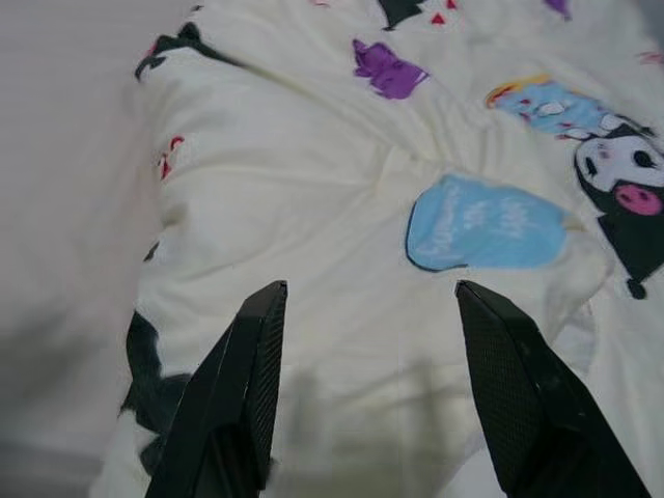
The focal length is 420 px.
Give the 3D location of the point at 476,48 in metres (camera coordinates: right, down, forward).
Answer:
(0.192, -0.260, 0.560)

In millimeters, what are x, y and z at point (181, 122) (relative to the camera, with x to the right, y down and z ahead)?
(-129, -104, 363)

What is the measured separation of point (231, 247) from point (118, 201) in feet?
0.677

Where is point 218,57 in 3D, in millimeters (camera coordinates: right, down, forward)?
(-126, -209, 473)

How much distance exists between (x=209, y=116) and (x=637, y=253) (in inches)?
15.04

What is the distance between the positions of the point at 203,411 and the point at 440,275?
19.1cm

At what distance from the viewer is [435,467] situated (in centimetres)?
20.5

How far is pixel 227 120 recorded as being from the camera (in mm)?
339

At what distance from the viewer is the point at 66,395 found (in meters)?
0.319

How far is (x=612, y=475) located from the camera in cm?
6.3

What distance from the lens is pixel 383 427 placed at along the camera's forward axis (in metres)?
0.209

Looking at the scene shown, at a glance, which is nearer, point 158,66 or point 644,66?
point 158,66

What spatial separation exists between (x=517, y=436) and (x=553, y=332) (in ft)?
0.575

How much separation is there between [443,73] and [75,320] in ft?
1.529

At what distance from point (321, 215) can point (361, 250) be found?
4.0 centimetres

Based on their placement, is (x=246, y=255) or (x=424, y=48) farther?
(x=424, y=48)

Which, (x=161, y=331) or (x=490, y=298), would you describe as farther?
(x=161, y=331)

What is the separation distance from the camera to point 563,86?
509mm

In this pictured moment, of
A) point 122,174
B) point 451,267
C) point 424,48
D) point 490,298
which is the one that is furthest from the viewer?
point 424,48

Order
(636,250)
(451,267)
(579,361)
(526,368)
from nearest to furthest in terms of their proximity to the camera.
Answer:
(526,368), (451,267), (579,361), (636,250)

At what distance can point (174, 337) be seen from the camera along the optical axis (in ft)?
0.851

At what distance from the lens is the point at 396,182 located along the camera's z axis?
30.4 cm

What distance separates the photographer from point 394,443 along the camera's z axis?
0.676ft
